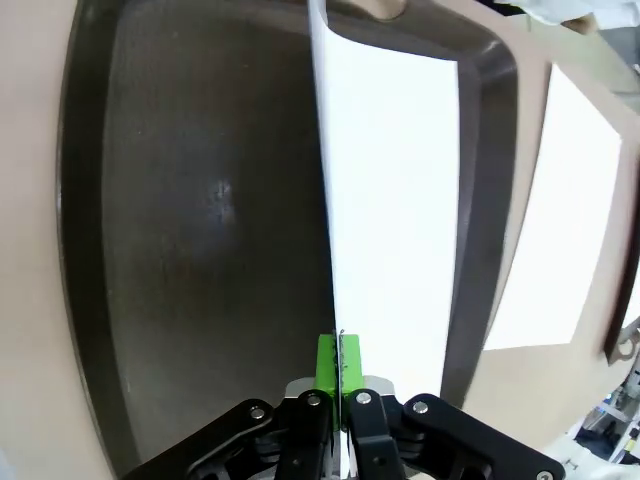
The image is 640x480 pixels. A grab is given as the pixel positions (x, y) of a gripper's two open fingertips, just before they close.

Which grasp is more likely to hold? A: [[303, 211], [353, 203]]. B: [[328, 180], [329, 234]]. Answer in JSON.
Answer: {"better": "A", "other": "finger_hits_object"}

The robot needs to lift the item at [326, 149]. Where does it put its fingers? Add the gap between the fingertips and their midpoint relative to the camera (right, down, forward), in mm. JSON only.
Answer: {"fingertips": [[300, 170], [347, 166]], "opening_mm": 30, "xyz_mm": [3, -46, 212]}

